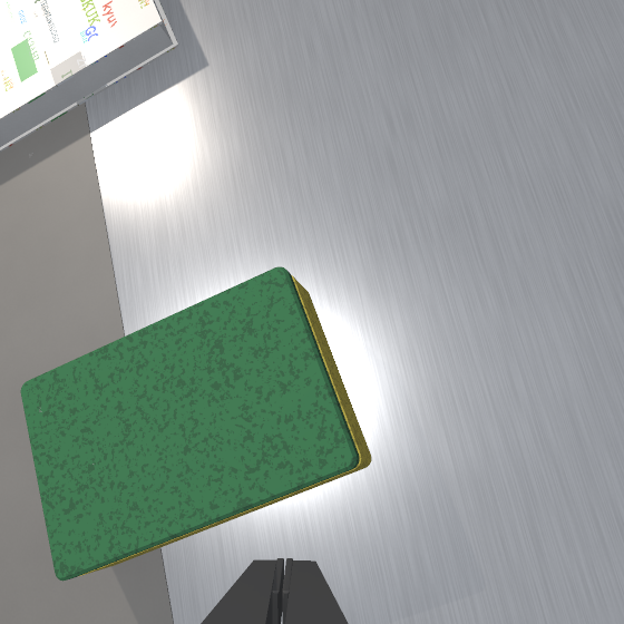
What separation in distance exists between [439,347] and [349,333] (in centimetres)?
3.2

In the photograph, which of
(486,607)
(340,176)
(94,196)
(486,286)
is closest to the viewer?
(486,607)

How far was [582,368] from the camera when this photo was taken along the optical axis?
181 mm

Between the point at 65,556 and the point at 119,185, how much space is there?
14.7 cm

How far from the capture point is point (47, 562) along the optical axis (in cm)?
21.2

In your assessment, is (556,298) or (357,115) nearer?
(556,298)

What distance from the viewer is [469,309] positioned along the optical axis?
194 mm

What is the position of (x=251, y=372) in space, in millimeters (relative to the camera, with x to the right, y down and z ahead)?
(-19, 19, 178)

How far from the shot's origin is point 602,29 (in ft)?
0.675

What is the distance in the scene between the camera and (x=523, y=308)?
0.190 m

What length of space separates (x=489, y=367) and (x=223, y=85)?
6.28 inches

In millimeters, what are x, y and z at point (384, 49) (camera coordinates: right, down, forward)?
(29, -104, 227)

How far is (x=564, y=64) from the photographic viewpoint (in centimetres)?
20.6

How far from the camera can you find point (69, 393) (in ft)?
0.634

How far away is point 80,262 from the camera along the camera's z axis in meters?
0.241

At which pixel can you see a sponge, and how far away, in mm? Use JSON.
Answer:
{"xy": [188, 425], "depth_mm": 179}

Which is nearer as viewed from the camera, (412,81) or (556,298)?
(556,298)

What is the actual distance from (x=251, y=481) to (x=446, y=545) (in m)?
0.065
